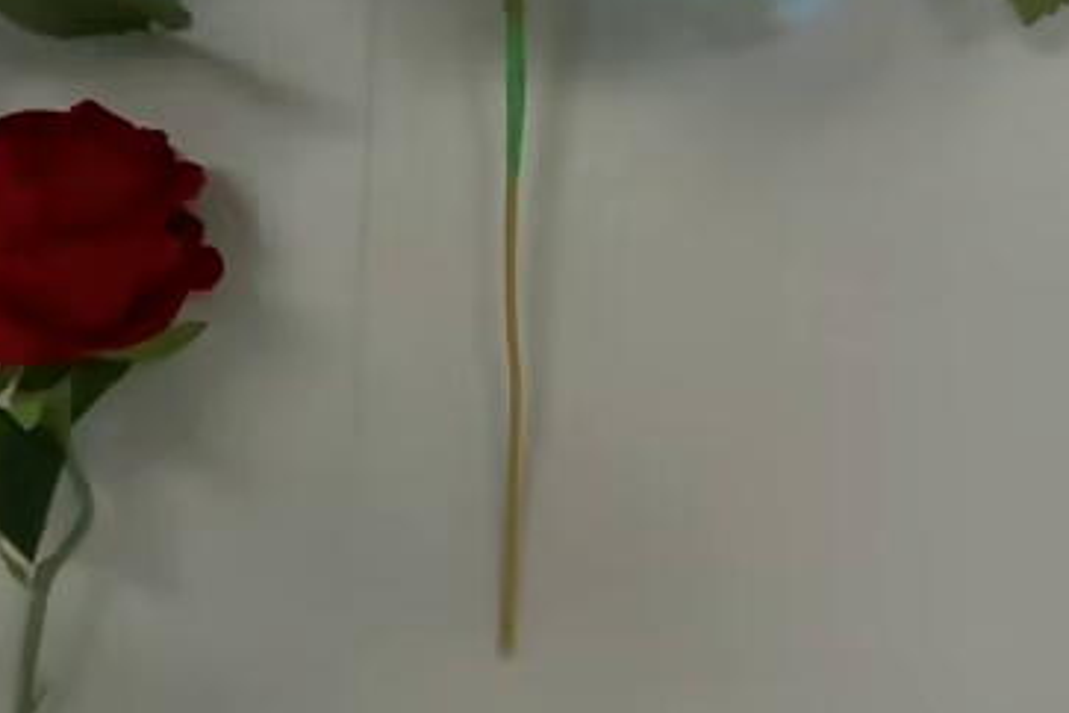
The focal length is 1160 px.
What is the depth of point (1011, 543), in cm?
27.9
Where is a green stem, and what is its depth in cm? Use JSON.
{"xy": [25, 702], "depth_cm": 40.2}
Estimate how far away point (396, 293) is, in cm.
32.2
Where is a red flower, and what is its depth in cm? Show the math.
Position in the image: (89, 231)
Opposite edges: (46, 114), (75, 360)
Size in pixels = √((75 − 46)² + (360 − 114)²) = 248 px
Actual size ≈ 6.6 cm
Distance from the camera = focal length × actual size / size in pixels = 1160 × 6.6 / 248 = 30.9 cm
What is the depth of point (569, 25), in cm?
29.0
